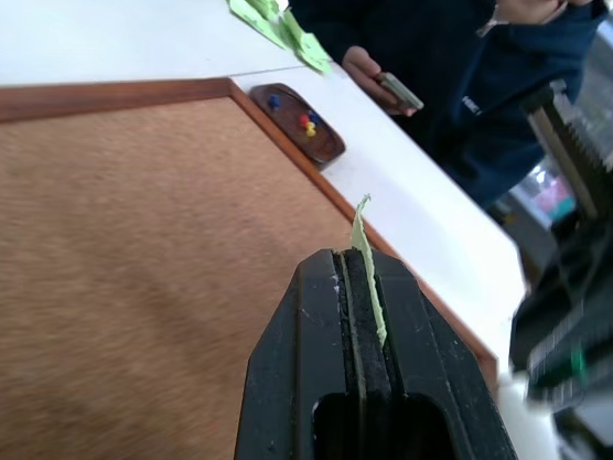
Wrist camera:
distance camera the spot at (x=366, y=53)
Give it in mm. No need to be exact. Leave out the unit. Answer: 759
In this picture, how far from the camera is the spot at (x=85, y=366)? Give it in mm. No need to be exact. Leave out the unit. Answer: 130
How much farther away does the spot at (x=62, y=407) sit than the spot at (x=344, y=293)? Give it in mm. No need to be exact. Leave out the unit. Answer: 47
